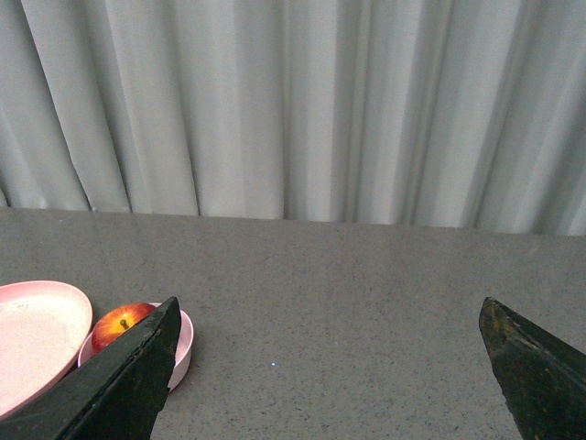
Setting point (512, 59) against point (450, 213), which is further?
point (450, 213)

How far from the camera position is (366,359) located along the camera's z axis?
43.5 centimetres

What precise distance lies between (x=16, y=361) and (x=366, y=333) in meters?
0.430

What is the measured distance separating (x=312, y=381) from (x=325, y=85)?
45.1 centimetres

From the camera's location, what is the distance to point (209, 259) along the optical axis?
61.4 centimetres

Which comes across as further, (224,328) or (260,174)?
(260,174)

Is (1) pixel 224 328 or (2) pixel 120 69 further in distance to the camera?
(2) pixel 120 69

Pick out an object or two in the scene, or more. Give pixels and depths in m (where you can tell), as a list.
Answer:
- bowl (181, 342)
- apple (122, 324)
- plate (37, 335): 0.468 m

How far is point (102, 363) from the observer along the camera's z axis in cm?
7.2

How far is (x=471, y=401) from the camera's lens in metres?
0.387

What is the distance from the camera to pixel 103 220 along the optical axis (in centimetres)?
72.9

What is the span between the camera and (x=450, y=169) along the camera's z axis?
67.1 cm

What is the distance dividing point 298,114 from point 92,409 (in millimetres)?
627

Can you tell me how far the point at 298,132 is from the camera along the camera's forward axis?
0.663 m

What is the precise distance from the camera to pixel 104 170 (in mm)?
702

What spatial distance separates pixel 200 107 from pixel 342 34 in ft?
0.880

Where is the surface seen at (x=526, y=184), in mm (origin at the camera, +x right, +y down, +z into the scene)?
(426, -73, 660)

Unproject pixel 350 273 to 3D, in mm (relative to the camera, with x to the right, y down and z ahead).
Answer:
(90, 78, 578)
